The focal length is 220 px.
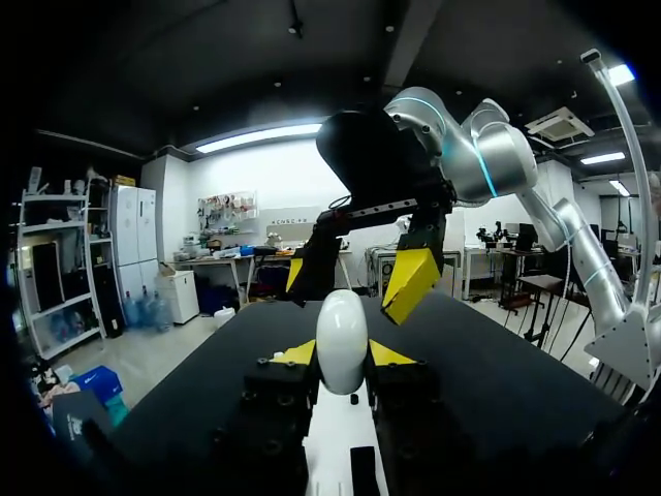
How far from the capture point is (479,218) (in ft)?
10.264

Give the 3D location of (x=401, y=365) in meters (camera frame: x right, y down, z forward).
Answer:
(0.024, 0.046, 0.085)

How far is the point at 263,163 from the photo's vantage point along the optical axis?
3038mm

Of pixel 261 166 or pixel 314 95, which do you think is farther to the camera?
pixel 261 166

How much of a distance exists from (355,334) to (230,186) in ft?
12.132

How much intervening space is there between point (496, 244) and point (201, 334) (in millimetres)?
3874

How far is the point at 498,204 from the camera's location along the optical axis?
122.32 inches

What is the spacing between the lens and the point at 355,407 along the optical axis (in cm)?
23.0

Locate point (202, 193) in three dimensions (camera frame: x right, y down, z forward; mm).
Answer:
(-2452, -1143, 3039)

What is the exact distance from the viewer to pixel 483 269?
3162mm

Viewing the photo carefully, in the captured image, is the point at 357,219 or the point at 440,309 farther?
the point at 440,309

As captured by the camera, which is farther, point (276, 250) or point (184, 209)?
point (184, 209)

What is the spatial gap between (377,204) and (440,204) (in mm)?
62

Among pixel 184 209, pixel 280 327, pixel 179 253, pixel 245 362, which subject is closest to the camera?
pixel 245 362

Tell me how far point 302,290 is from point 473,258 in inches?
143.92

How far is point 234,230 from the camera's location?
306.2cm

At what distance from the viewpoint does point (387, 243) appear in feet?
10.344

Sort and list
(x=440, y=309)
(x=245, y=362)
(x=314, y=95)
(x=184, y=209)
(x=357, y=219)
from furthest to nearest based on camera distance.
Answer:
(x=184, y=209) → (x=314, y=95) → (x=440, y=309) → (x=245, y=362) → (x=357, y=219)

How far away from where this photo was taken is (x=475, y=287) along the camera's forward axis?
126.11 inches

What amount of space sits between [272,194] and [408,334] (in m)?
3.128

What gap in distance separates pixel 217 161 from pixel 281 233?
71.90 inches

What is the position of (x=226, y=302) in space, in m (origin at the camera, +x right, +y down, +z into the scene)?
(-1.521, 0.537, 2.459)

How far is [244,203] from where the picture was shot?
3.044m
